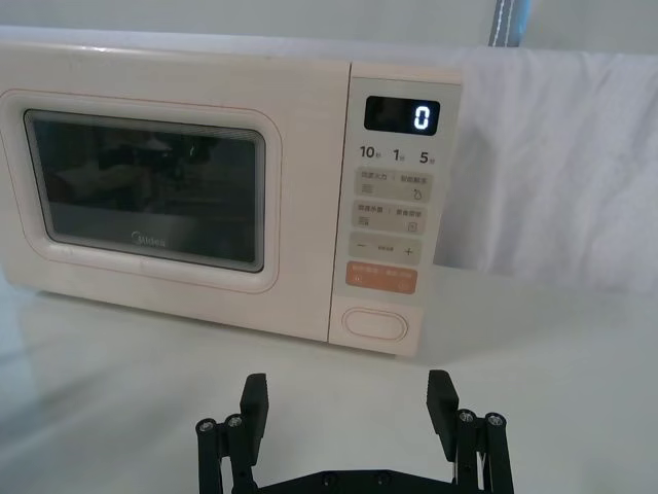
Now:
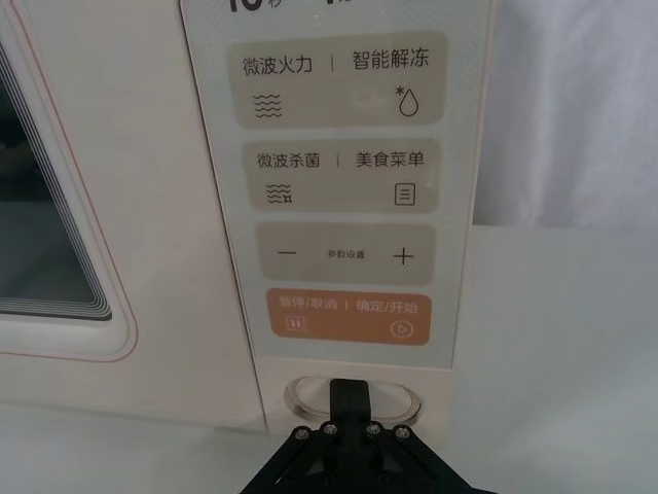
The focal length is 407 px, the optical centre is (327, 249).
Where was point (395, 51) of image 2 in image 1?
[415, 177]
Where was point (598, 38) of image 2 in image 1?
[530, 161]
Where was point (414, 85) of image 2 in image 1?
[420, 189]
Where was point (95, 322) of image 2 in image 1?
[253, 272]
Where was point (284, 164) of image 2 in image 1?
[368, 209]
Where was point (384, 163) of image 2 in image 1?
[406, 214]
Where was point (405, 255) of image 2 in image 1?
[409, 251]
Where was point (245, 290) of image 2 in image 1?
[338, 260]
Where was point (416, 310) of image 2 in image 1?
[410, 276]
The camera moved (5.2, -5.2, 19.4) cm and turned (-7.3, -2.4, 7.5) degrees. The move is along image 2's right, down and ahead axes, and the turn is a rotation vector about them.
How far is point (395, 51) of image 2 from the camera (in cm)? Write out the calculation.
In image 1: (415, 177)
Lens distortion: small
Corrected for the turn = (415, 177) rotated by (7.3, 2.4, -7.5) degrees = (422, 108)
Disparity in y = 108 − 51 = 57 px
Pixels from centre = 108 − 249 = -141 px
Depth = (focal length × move down − pixels from centre × move ahead) / disparity = (407 × (-5.2) − (-141) × 19.4) / 57 = (-2116.4 − (-2735.4)) / 57 = 619 / 57 = 10.9 cm
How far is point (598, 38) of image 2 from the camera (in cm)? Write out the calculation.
In image 1: (530, 161)
Lens distortion: small
Corrected for the turn = (530, 161) rotated by (7.3, 2.4, -7.5) degrees = (543, 73)
Disparity in x = 543 − 598 = -55 px
Pixels from centre = 543 − 327 = 216 px
Depth = (focal length × move right − pixels from centre × move ahead) / disparity = (407 × 5.2 − 216 × 19.4) / (-55) = (2116.4 − 4190.4) / (-55) = -2074 / (-55) = 37.7 cm
